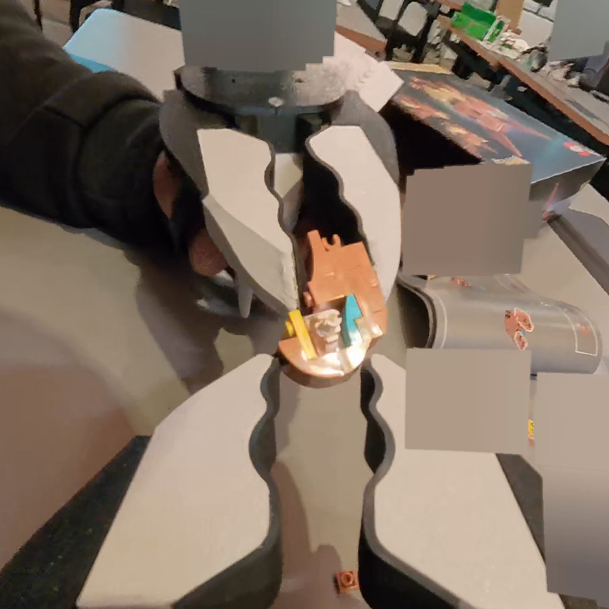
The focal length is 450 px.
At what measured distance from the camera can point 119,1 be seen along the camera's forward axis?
1.925 m

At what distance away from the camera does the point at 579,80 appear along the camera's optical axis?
10.068 feet

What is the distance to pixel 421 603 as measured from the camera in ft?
0.193

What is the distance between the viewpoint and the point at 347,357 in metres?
0.137

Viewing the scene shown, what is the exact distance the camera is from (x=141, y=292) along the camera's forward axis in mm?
280

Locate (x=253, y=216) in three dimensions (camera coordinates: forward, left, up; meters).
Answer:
(0.164, 0.017, 0.028)

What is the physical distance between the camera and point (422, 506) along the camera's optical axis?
0.072 metres

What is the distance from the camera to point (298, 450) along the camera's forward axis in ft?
0.710

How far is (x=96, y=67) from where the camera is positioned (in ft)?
1.732

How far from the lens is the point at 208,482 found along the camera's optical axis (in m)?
0.078

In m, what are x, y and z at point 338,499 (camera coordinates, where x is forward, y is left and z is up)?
(0.199, -0.016, -0.094)

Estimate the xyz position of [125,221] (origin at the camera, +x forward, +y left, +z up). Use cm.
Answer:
(30.5, 11.3, 4.7)
